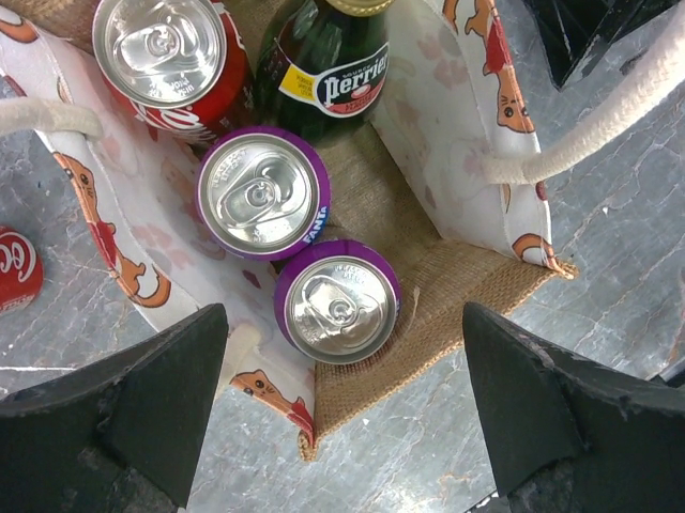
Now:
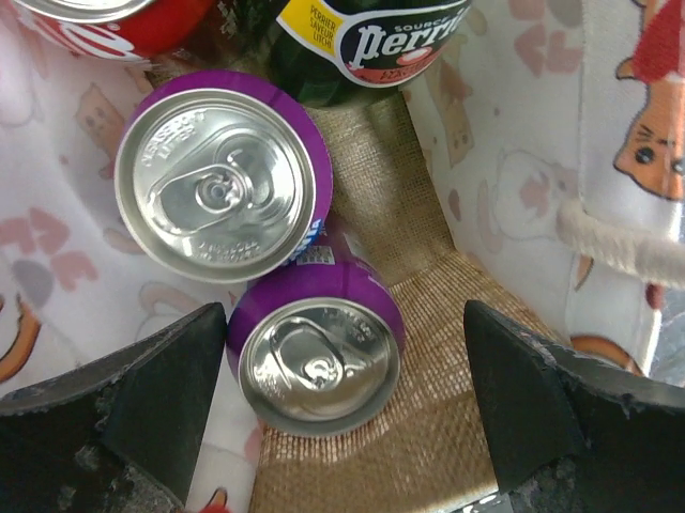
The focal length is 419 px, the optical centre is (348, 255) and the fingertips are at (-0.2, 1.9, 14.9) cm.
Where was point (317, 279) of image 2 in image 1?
[328, 248]
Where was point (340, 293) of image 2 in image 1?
[344, 253]
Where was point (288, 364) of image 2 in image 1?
[318, 310]
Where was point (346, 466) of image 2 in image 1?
[373, 373]
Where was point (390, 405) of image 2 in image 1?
[399, 330]
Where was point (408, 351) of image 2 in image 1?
[409, 302]
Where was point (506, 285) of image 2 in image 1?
[473, 239]
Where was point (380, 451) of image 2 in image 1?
[395, 357]
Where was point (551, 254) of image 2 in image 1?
[489, 197]
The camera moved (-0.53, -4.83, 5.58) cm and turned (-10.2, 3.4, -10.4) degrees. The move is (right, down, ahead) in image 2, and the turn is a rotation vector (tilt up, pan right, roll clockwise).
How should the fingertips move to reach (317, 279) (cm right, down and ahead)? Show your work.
Match in image 1: (328, 248)
Lens distortion: small
Corrected for the turn = (328, 248) rotated by (10.2, -3.4, 10.4) degrees = (311, 167)
Parallax in y = 167 − 279 = -112 px
Pixels from centre = 167 − 255 = -88 px
Depth = (focal length × move down − pixels from centre × move ahead) / parallax = (419 × (-4.83) − (-88) × 5.58) / (-112) = (-2023.77 − (-491.04)) / (-112) = -1532.73 / (-112) = 13.7 cm
Right of the camera = (x − centre x) × depth / focal length = (317 − 348) × 13.7 / 419 = -1.0 cm
Down from the camera = (y − centre y) × depth / focal length = (279 − 255) × 13.7 / 419 = 0.8 cm
From the fingertips = (right, down, depth) − fingertips = (-1.0, 0.8, 13.7) − (-0.2, 1.9, 14.9) = (-0.8, -1.1, -1.2) cm
Would the fingertips close on that exact spot? maybe
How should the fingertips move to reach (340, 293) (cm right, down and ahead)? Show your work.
Match in image 1: (344, 253)
Lens distortion: small
Corrected for the turn = (344, 253) rotated by (10.2, -3.4, 10.4) degrees = (326, 175)
Parallax in y = 175 − 293 = -118 px
Pixels from centre = 175 − 255 = -80 px
Depth = (focal length × move down − pixels from centre × move ahead) / parallax = (419 × (-4.83) − (-80) × 5.58) / (-118) = (-2023.77 − (-446.4)) / (-118) = -1577.37 / (-118) = 13.4 cm
Right of the camera = (x − centre x) × depth / focal length = (340 − 348) × 13.4 / 419 = -0.3 cm
Down from the camera = (y − centre y) × depth / focal length = (293 − 255) × 13.4 / 419 = 1.2 cm
From the fingertips = (right, down, depth) − fingertips = (-0.3, 1.2, 13.4) − (-0.2, 1.9, 14.9) = (-0.1, -0.7, -1.5) cm
Would the fingertips close on that exact spot? maybe
